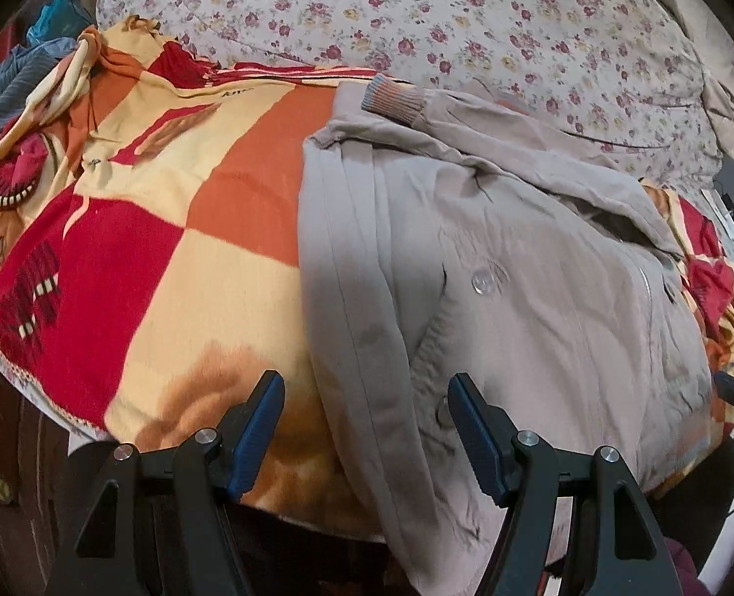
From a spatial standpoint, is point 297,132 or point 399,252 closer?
point 399,252

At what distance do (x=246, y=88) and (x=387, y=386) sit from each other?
0.444 meters

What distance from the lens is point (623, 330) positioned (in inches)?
5.41

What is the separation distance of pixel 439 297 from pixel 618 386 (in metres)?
0.132

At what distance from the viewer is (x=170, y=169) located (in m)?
0.193

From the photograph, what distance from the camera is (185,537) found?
38 millimetres

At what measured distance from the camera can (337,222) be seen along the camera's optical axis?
0.170 metres

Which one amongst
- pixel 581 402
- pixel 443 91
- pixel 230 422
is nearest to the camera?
pixel 230 422

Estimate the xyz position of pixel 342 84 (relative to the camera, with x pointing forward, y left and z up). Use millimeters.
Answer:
(318, 31, 274)

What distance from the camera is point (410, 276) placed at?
160 millimetres

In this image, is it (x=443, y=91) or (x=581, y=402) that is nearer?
(x=581, y=402)

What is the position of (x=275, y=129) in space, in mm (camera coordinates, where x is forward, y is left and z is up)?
(255, 90, 167)

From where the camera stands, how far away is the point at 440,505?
0.129 metres

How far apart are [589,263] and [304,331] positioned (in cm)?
17.7

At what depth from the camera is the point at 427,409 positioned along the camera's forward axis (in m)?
0.141

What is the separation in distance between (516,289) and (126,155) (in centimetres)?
39.7

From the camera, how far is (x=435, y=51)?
1.149ft

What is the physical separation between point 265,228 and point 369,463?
0.154 meters

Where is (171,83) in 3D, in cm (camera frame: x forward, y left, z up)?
(29.9, 29.3, 32.8)

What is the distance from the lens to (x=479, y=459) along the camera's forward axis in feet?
0.251

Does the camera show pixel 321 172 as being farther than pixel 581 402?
Yes

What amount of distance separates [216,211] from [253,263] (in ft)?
0.179

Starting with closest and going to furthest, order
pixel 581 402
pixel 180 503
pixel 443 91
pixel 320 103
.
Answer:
1. pixel 180 503
2. pixel 581 402
3. pixel 443 91
4. pixel 320 103
